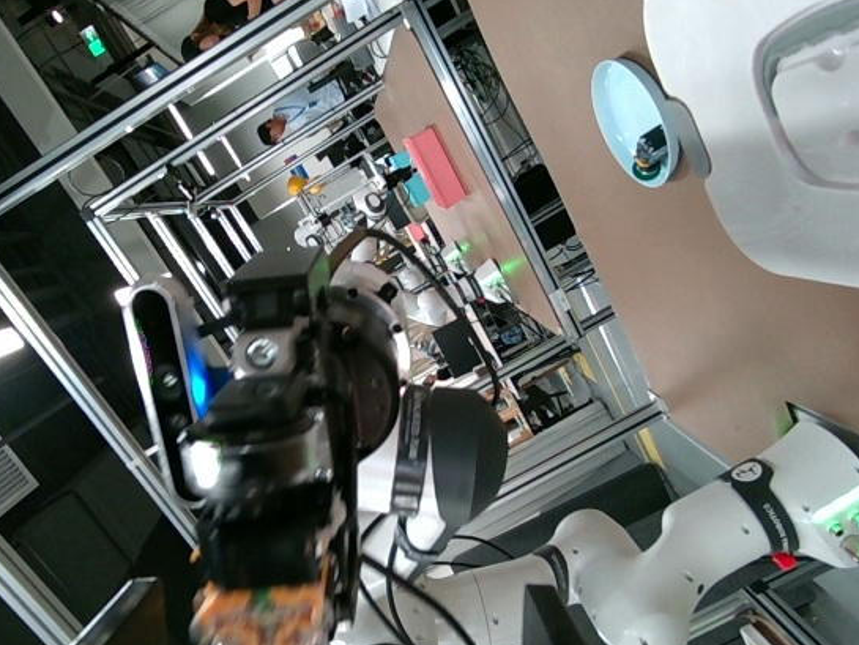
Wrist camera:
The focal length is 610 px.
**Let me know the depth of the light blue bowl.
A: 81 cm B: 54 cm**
A

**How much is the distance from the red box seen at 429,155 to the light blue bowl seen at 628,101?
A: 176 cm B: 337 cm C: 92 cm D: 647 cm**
A

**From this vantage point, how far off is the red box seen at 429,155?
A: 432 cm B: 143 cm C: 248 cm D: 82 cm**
C

